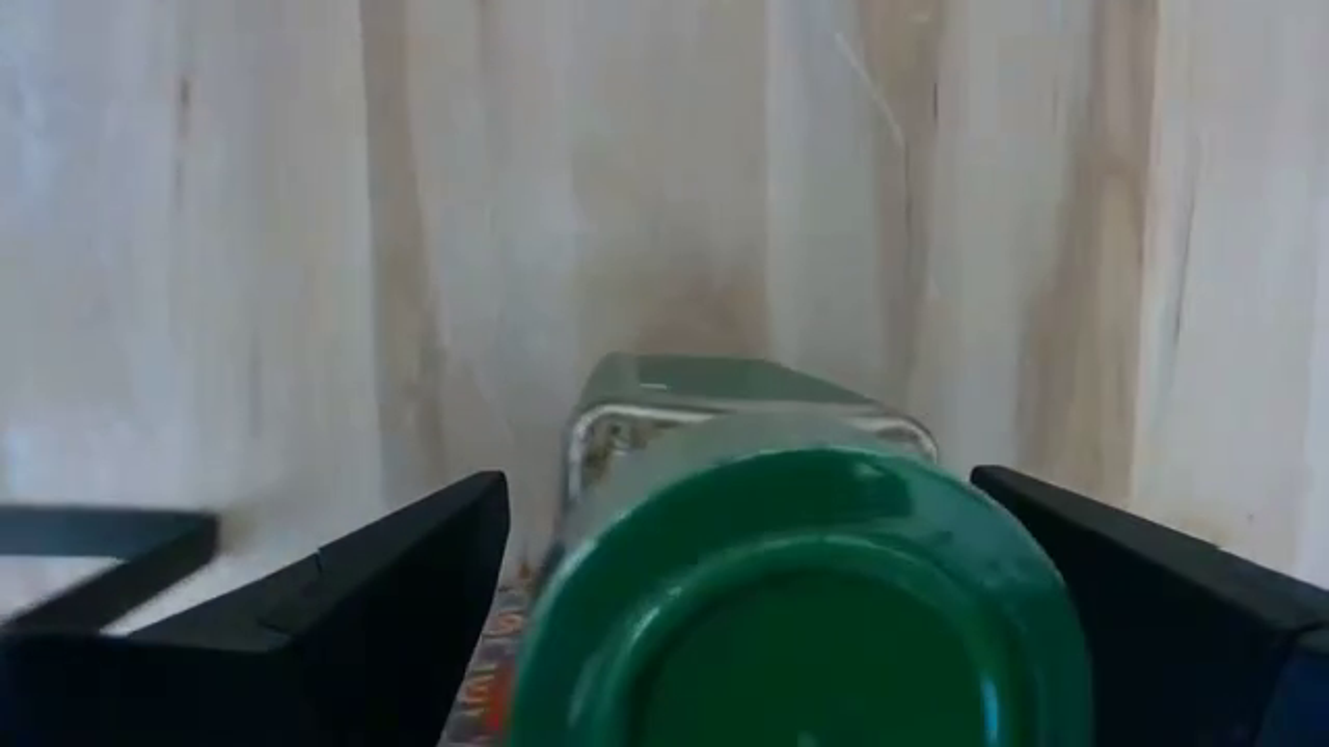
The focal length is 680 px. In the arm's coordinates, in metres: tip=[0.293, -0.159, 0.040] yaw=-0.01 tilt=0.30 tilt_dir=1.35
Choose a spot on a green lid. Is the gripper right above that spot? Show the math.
Green lid: pixel (800, 611)
Going straight down, the gripper lands at: (730, 496)
Gap right in the image ≈ -0.003 m
Gap up in the image ≈ 0.003 m
Image right, in the arm's axes = (cos(yaw), sin(yaw)) = (cos(-0.01), sin(-0.01)) = (1.000, -0.010)
Image up, in the arm's axes = (-sin(yaw), cos(yaw)) = (0.010, 1.000)
Move = gap right * image right + gap up * image up = -0.003 * (1.000, -0.010) + 0.003 * (0.010, 1.000) = (-0.003, 0.003) m
Target = tip + move = (0.293, -0.159) + (-0.003, 0.003) = (0.290, -0.156) m
Length of the move = sqrt((-0.003)^2 + 0.003^2) = 0.004 m
Lined up (within 0.02 m)? 0.004 < 0.02, so yes
